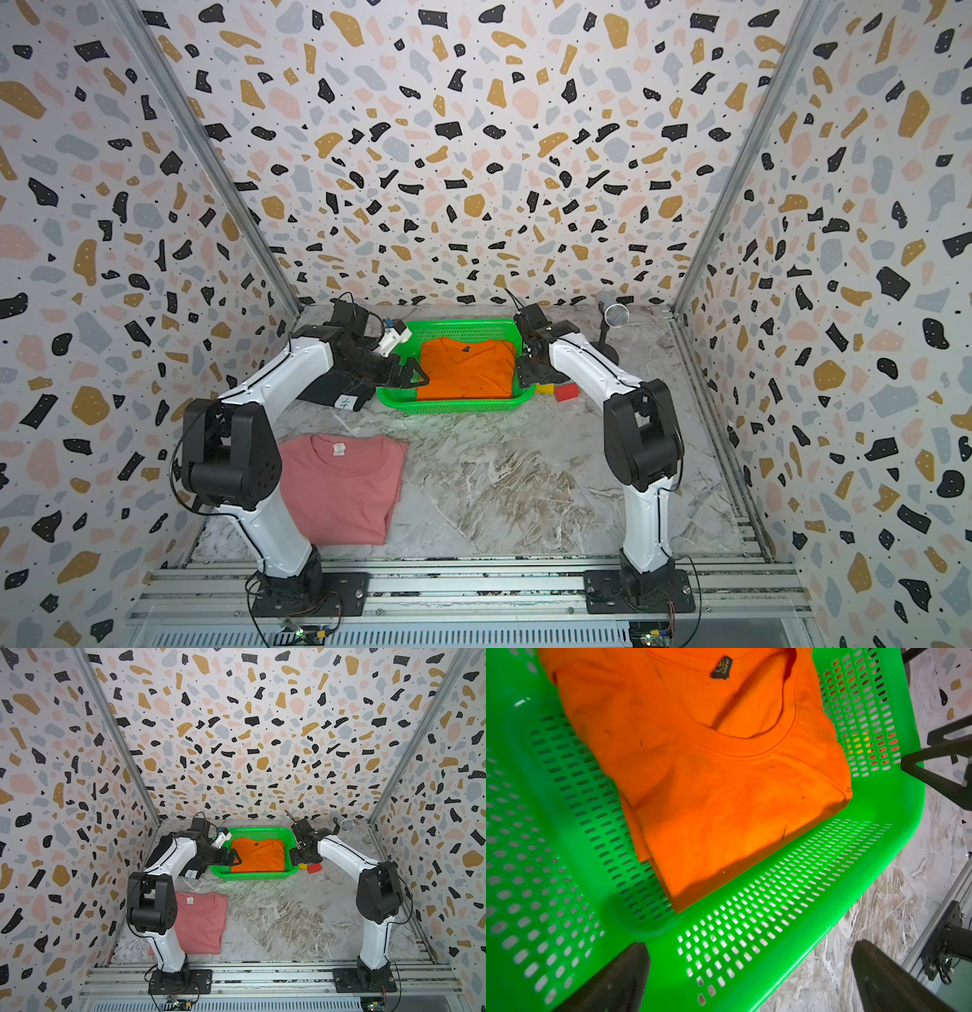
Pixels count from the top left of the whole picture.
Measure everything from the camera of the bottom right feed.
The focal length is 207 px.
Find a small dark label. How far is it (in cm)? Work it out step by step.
Pixel: (722, 666)
Opposite edges: (717, 678), (731, 658)
Apparent size = √((731 − 717)² + (678 − 658)²) = 24 px
Physical size ≈ 2.2 cm
Depth = focal length × physical size / apparent size = 207 × 2.2 / 24 = 19.0 cm
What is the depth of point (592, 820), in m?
0.157
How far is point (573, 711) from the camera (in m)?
0.125
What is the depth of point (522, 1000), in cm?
8.9
